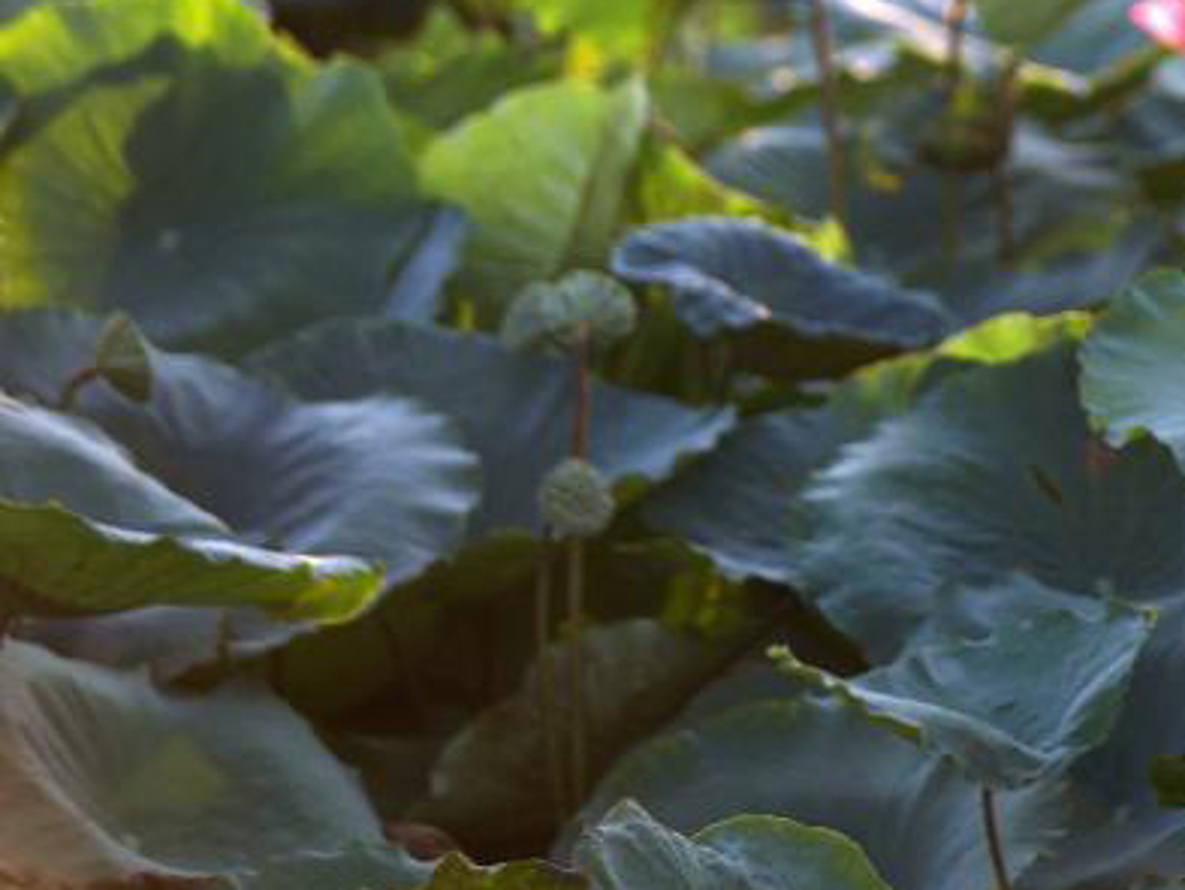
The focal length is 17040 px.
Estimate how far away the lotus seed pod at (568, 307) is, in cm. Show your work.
Endpoints: (504, 314), (638, 314)
True size: about 11.1 cm
Size in the image = 638 - 504 = 134 px
Depth = focal length * true size / size in the image = 17040 * 11.1 / 134 = 1411.5 cm
